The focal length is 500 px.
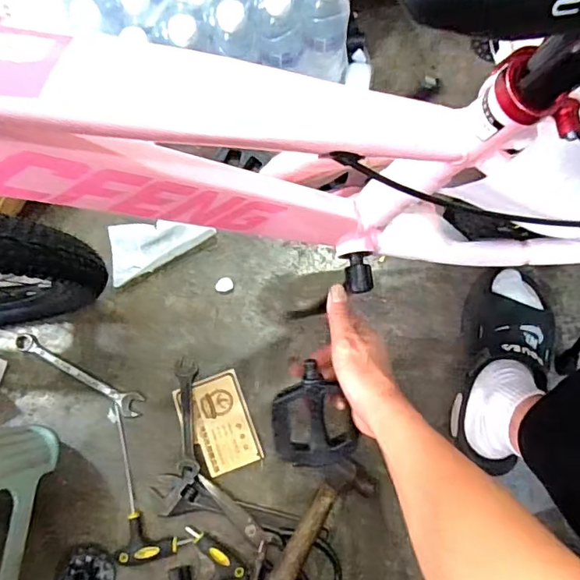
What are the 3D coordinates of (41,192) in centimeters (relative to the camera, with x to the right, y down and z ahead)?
(-14.3, -5.6, 29.0)

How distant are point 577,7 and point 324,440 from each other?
42.8cm

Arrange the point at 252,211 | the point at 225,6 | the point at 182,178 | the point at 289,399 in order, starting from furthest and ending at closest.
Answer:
1. the point at 225,6
2. the point at 289,399
3. the point at 252,211
4. the point at 182,178

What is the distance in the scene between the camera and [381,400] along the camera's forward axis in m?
0.457

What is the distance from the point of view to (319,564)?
660 millimetres

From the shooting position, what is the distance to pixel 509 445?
1.865 feet

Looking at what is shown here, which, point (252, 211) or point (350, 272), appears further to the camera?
point (350, 272)

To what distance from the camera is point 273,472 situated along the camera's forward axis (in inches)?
27.03

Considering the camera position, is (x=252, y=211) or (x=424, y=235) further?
(x=424, y=235)

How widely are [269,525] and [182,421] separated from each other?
0.179 meters

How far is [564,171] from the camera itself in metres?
0.353

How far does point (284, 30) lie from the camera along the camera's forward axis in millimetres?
656

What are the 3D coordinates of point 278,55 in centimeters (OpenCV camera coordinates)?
(-1.5, -31.9, 68.8)

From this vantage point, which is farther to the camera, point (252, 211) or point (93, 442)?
point (93, 442)

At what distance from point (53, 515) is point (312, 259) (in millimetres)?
508

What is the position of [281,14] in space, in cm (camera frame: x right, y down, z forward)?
(-1.0, -34.9, 64.0)

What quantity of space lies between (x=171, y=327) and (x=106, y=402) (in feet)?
0.452

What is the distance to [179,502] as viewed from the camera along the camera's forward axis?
666 mm

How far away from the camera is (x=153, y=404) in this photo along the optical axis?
2.350ft

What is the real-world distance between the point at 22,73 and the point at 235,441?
0.569 metres

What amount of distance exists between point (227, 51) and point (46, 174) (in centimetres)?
45.5

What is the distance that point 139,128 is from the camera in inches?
10.86

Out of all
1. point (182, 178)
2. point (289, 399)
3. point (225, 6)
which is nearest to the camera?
point (182, 178)
